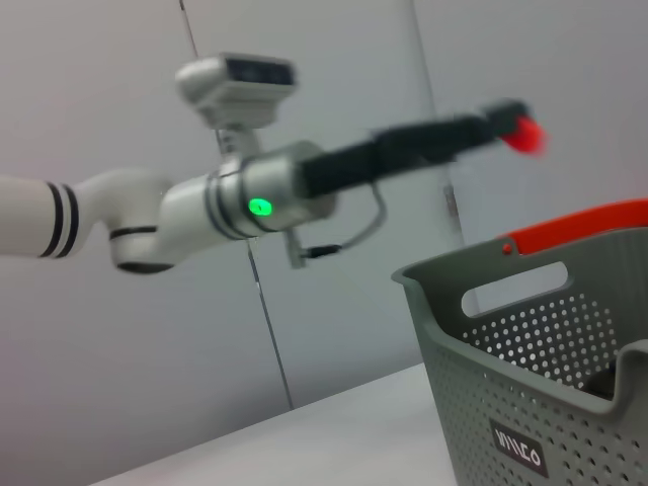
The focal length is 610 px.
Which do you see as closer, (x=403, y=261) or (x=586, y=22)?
(x=586, y=22)

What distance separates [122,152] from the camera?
31.77 inches

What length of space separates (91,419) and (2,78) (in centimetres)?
45.9

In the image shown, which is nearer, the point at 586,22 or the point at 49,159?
the point at 586,22

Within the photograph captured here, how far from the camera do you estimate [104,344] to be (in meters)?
0.831

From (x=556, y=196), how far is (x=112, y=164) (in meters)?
0.551

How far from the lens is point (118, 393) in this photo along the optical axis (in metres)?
0.842

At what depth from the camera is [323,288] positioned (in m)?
0.873

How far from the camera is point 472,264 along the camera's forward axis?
0.552 metres

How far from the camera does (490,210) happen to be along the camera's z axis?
0.808m

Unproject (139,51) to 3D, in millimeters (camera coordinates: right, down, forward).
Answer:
(-246, -250, 796)

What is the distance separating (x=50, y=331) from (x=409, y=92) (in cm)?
58.2

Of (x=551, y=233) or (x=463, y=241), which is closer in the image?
(x=551, y=233)

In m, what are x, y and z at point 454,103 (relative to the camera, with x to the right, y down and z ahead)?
(0.164, -0.187, 0.813)

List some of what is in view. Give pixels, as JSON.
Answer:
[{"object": "small red block", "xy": [525, 135]}]

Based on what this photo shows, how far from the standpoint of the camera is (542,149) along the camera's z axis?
688 millimetres

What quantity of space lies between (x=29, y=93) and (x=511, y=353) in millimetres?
654

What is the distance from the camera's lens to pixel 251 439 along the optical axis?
74.3 cm
